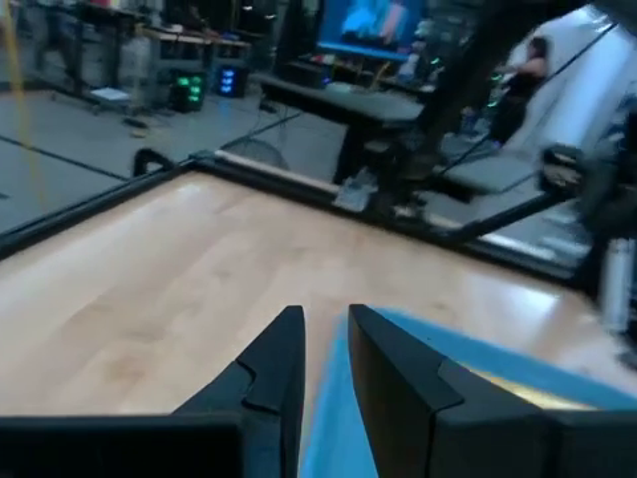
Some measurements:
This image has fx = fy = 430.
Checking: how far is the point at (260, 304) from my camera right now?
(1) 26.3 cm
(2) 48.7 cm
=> 2
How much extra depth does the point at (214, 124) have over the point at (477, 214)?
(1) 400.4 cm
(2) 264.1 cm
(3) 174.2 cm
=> 1
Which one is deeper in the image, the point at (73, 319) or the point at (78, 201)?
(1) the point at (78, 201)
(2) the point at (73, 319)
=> 1
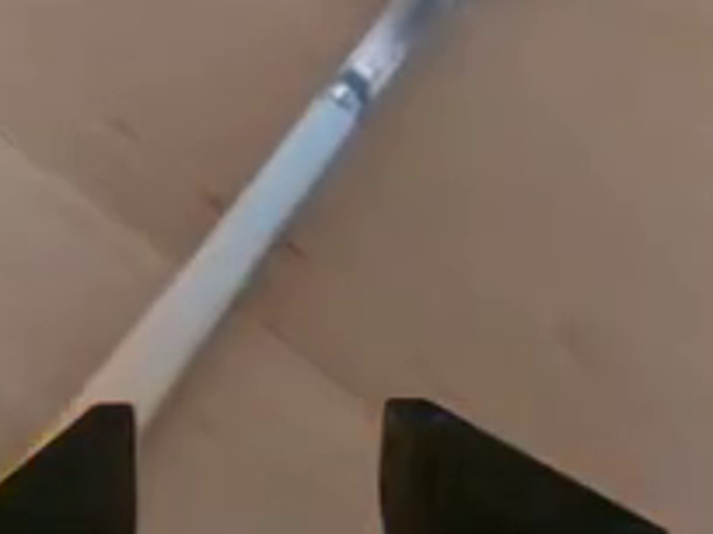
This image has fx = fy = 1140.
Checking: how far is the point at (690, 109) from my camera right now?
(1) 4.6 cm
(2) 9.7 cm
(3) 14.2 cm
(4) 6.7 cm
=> 3
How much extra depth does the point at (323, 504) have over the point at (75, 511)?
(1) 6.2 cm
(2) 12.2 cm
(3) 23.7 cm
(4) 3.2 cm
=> 1
